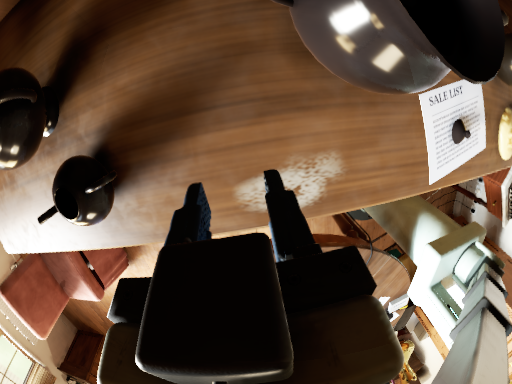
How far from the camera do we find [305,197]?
27.3cm

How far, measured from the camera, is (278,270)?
7.0 cm

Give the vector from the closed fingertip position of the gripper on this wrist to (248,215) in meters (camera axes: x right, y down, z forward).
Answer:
(0.005, 0.030, 0.120)

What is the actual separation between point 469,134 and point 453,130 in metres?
0.03

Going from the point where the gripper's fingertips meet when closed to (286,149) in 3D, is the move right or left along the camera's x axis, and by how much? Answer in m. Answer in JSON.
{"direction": "right", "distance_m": 0.050}

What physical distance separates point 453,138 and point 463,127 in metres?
0.03

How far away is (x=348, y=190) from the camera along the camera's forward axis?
274 mm

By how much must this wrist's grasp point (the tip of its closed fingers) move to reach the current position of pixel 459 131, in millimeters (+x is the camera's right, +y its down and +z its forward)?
(341, -97, 74)

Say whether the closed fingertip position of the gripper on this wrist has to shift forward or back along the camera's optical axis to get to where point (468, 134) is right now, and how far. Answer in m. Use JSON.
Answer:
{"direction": "forward", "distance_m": 0.060}

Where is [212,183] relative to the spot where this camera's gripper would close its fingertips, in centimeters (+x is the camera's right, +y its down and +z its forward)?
(-3.7, -1.0, 10.0)

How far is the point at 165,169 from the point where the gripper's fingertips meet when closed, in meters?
0.13

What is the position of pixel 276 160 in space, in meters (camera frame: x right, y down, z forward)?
(0.024, -0.037, 0.252)

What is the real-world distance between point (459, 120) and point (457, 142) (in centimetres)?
3.7

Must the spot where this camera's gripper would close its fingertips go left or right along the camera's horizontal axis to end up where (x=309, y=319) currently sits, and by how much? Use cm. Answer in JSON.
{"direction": "right", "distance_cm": 3.0}

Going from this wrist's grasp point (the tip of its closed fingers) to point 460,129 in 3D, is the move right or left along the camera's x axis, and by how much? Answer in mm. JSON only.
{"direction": "right", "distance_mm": 343}

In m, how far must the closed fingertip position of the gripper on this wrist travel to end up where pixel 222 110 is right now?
0.11

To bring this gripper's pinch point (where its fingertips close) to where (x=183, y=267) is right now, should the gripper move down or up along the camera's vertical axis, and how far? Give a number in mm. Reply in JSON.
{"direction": "down", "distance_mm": 18}

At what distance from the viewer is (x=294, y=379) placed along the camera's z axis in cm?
3.9

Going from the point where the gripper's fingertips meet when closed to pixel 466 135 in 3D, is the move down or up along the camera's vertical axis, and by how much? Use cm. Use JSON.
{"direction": "up", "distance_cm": 9.0}

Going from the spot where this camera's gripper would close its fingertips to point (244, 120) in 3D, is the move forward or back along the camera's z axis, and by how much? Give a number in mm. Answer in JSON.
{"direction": "forward", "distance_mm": 73}
